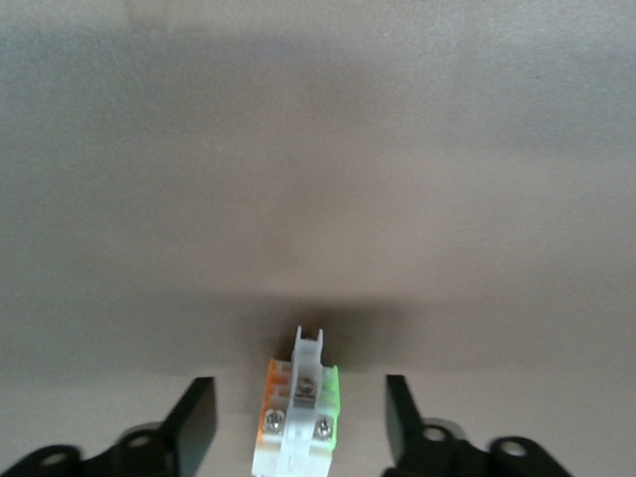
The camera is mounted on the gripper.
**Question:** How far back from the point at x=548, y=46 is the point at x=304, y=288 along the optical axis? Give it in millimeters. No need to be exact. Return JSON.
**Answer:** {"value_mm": 36}

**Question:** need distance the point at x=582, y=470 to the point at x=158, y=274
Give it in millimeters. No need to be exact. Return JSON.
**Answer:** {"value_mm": 232}

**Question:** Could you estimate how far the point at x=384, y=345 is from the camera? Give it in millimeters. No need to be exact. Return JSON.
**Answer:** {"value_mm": 176}

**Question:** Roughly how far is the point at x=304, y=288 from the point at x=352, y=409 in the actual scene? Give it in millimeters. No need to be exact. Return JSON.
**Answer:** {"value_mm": 69}

